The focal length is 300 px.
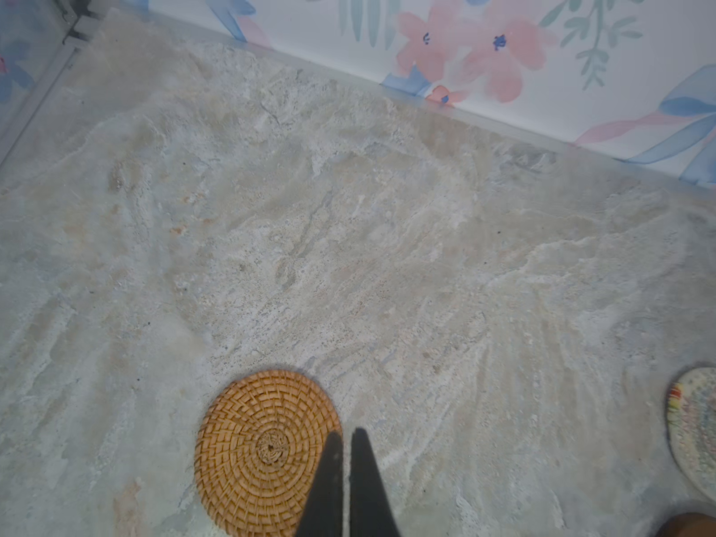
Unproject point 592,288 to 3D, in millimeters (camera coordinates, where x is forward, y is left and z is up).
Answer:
(304, -226, -19)

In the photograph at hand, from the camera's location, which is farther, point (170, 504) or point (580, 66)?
point (580, 66)

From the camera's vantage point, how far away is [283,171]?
28.5cm

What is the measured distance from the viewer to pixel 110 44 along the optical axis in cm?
29.2

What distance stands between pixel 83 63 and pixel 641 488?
2.014 feet

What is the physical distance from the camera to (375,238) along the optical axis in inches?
11.08

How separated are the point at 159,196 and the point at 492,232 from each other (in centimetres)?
31.2

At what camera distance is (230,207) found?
26.6cm

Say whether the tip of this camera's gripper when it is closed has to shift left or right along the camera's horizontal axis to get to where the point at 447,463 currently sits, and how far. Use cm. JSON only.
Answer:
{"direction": "right", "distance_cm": 7.5}

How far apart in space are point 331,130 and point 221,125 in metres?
0.107

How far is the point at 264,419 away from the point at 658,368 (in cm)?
35.5

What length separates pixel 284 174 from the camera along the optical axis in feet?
0.933

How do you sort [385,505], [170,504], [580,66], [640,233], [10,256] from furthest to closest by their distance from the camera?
[640,233] → [580,66] → [10,256] → [170,504] → [385,505]

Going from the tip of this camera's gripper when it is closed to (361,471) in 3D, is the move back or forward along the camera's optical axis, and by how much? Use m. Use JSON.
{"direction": "back", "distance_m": 0.018}

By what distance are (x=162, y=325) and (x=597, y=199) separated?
43.7cm

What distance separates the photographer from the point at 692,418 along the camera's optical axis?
27.7 cm

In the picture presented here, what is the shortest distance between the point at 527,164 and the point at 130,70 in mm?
414

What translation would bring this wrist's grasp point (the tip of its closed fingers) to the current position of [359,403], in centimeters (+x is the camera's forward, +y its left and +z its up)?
(14.6, -0.6, -4.8)

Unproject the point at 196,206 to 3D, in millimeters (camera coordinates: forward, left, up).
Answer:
(261, 145, 51)

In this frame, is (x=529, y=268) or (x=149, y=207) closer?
(x=149, y=207)

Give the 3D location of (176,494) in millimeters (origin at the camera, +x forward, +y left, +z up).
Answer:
(203, 129, -150)

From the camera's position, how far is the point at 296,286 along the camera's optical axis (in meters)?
0.257

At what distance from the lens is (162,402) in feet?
0.709

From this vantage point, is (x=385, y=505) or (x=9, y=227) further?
(x=9, y=227)

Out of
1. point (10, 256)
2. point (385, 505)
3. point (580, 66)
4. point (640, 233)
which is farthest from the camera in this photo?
point (640, 233)

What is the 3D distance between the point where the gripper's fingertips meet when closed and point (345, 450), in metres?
0.156

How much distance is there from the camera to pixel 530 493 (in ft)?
0.789
